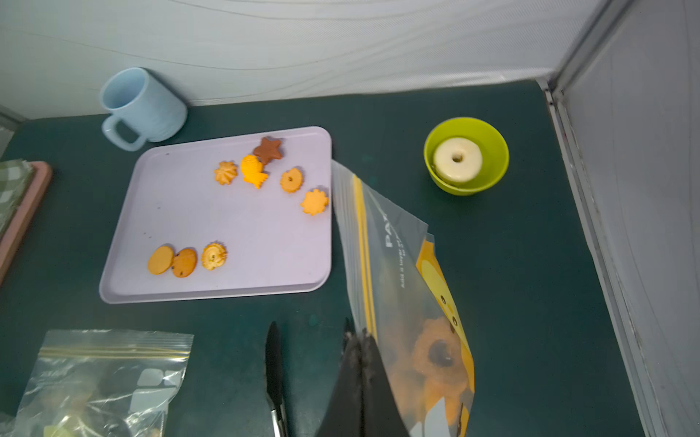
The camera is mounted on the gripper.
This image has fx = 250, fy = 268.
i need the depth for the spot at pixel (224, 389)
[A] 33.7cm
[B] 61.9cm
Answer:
[A] 33.7cm
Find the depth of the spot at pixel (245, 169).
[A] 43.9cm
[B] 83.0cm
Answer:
[A] 43.9cm
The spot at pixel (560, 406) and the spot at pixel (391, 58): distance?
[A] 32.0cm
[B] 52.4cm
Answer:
[B] 52.4cm
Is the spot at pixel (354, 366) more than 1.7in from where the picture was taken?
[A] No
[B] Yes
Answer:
[B] Yes
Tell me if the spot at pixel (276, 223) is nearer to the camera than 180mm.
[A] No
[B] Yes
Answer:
[A] No
